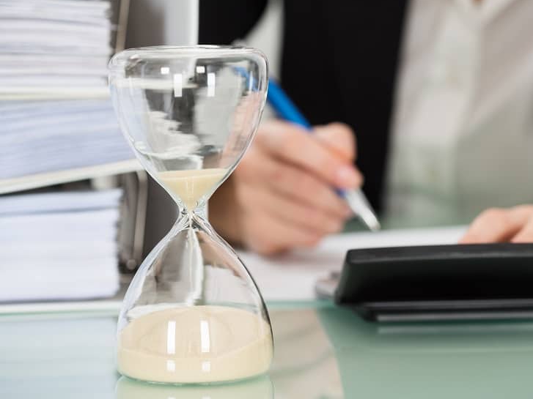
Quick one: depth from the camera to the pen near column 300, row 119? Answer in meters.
0.817 m
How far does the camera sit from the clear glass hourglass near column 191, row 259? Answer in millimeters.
533 mm
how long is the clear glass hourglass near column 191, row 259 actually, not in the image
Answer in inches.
5.2 in
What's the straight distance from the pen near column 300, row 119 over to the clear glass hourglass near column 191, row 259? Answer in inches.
11.6 in
